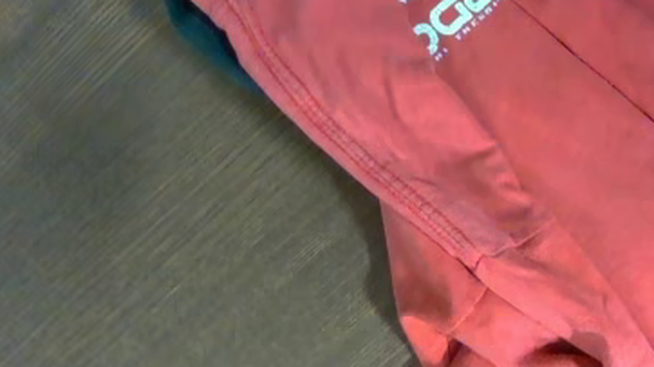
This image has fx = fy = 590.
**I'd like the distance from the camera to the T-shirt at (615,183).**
24.0 cm

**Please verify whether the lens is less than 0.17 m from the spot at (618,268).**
No

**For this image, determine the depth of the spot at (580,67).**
24.5 cm

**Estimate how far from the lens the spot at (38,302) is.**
31.5 cm

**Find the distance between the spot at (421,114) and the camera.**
24.6 cm

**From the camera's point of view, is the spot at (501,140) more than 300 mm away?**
No

